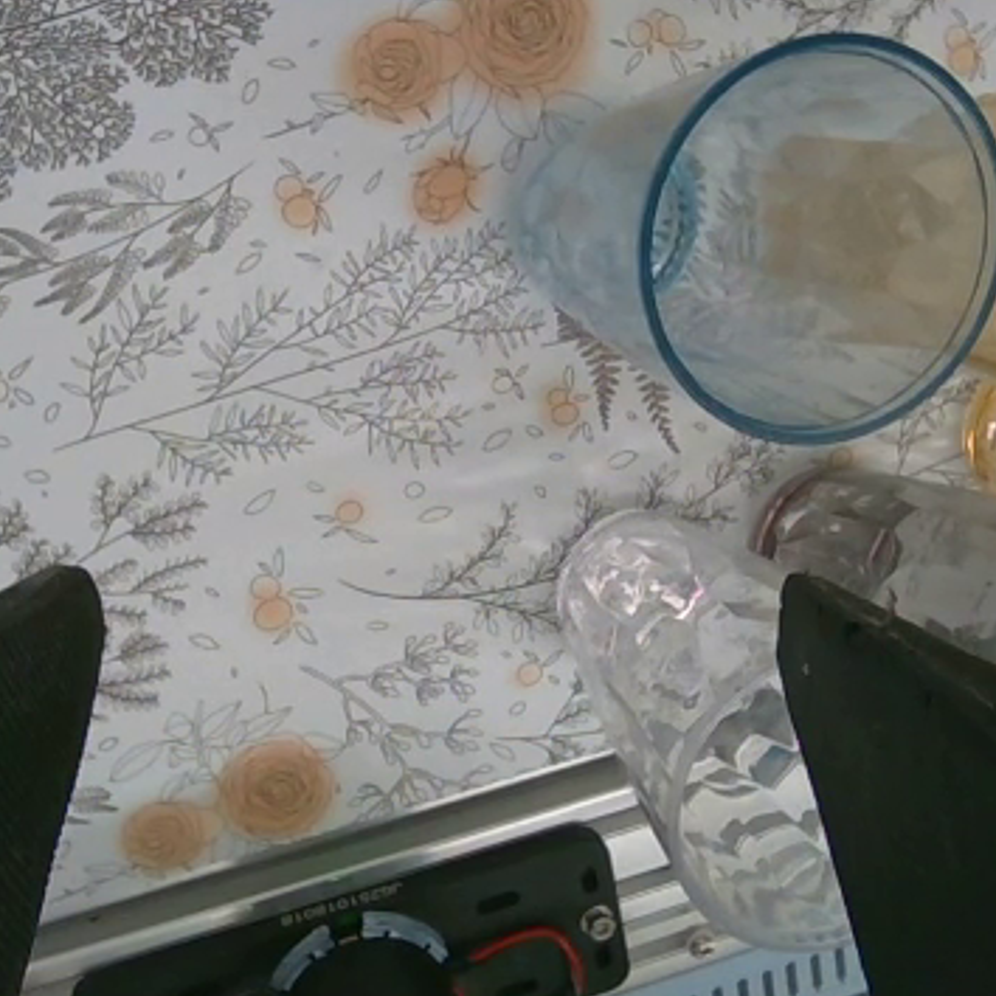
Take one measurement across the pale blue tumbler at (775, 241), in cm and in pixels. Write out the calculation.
Real size ≈ 8.3 cm
Endpoints: (703, 77), (860, 435)
Apparent size = √((860 - 703)² + (435 - 77)²) = 391 px
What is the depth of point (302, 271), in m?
0.342
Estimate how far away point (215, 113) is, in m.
0.326
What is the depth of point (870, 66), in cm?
22.2
